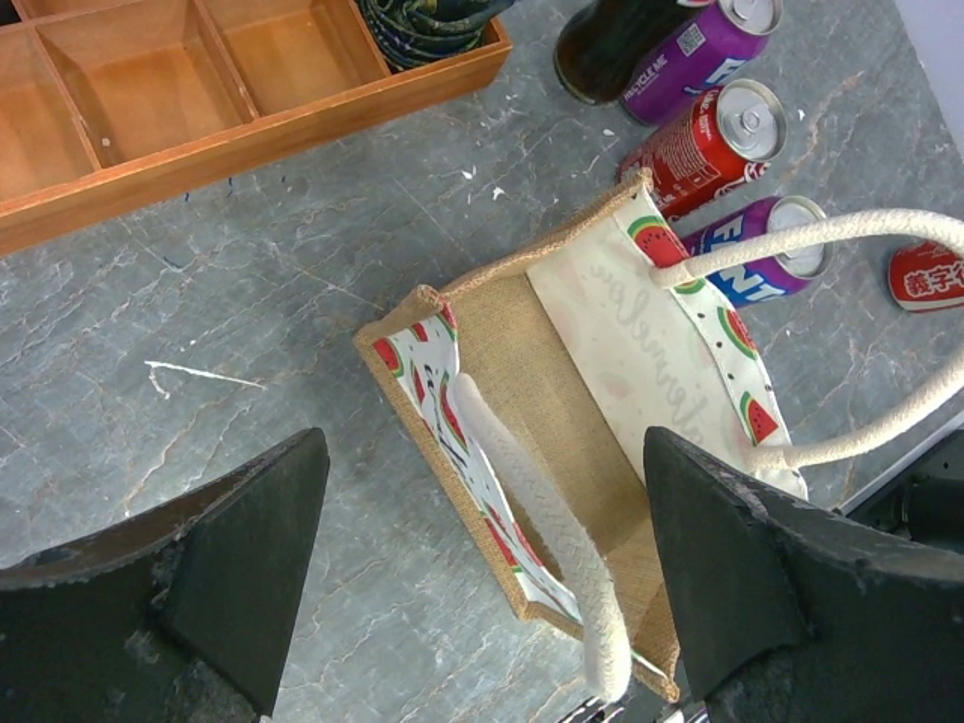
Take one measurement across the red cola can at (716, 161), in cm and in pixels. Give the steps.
Actual size ~ 5.8 cm
Endpoints: (679, 116), (737, 186)
Apparent size = sqrt((737 - 679)**2 + (186 - 116)**2) = 91 px
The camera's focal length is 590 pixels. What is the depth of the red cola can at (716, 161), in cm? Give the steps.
Depth = focal length * actual size / apparent size = 590 * 5.8 / 91 = 37.6 cm
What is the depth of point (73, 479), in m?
0.324
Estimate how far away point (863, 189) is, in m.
0.548
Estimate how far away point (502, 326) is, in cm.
41.0
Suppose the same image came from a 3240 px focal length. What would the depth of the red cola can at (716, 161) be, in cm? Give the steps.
Depth = focal length * actual size / apparent size = 3240 * 5.8 / 91 = 206.5 cm
